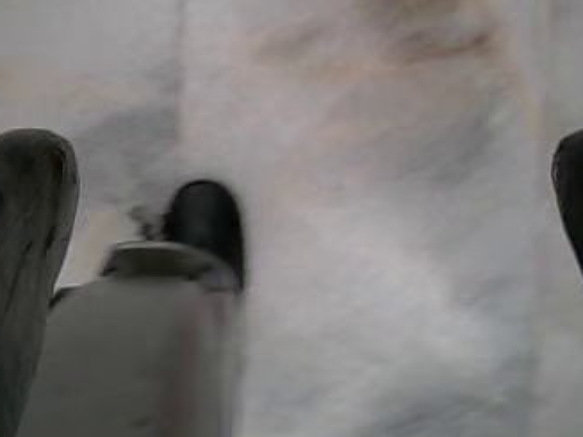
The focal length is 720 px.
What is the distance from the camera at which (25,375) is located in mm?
83

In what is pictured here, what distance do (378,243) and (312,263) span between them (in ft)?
0.201

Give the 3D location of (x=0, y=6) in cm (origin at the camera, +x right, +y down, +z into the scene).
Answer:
(-25.8, -18.8, 60.9)

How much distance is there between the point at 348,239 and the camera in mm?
657

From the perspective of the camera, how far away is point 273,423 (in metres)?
0.671

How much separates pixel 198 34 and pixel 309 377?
32.3 cm

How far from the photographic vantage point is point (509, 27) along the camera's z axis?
0.647m

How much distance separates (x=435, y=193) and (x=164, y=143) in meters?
0.246

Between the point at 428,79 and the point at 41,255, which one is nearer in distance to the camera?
the point at 41,255

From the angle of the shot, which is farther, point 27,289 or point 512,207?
point 512,207

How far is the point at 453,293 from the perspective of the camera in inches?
26.24

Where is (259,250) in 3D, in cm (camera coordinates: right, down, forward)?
(-3.0, 2.8, 65.5)

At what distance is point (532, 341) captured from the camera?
0.674 metres

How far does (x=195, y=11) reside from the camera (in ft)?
2.061

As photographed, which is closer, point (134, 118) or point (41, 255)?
point (41, 255)

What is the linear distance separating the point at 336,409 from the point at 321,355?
0.164 feet

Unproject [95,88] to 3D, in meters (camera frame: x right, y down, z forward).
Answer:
(-0.176, -0.117, 0.630)

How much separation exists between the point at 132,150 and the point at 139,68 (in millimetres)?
74

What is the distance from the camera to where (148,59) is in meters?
0.630

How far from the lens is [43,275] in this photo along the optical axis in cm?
8.7

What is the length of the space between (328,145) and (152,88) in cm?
16.6
